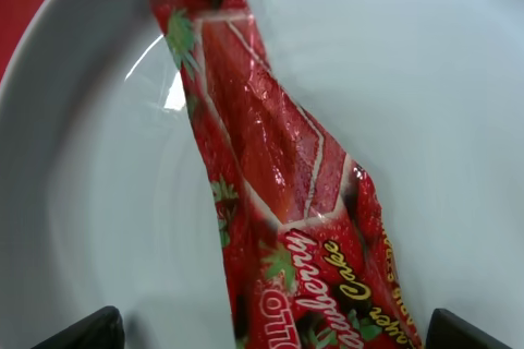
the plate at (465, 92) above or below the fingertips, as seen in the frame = above
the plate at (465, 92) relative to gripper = 5.7 centimeters right; 5.6 centimeters up; 3.6 centimeters forward
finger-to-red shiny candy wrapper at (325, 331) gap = 1.6 centimeters
